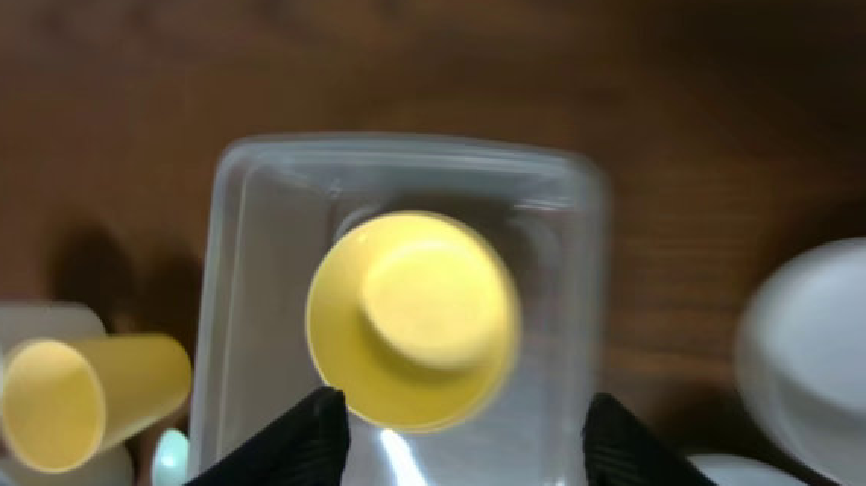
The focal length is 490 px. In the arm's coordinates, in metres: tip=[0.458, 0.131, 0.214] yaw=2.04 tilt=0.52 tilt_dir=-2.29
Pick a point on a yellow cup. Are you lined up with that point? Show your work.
Yellow cup: pixel (58, 429)
Going straight down, the gripper lands at: (537, 324)
Offset right in the image ≈ -0.287 m
Offset up in the image ≈ -0.065 m
Image right, in the arm's axes = (cos(yaw), sin(yaw)) = (cos(2.04), sin(2.04)) = (-0.452, 0.892)
Image up, in the arm's axes = (-sin(yaw), cos(yaw)) = (-0.892, -0.452)
Move = offset right × image right + offset up × image up = -0.287 × (-0.452, 0.892) + (-0.065) × (-0.892, -0.452) = (0.188, -0.227) m
Goal = tip + move = (0.458, 0.131) + (0.188, -0.227) = (0.646, -0.096) m
Distance to move = √(0.188² + (-0.227)²) = 0.295 m
Lined up (within 0.02 m)? 0.295 ≥ 0.02, so no
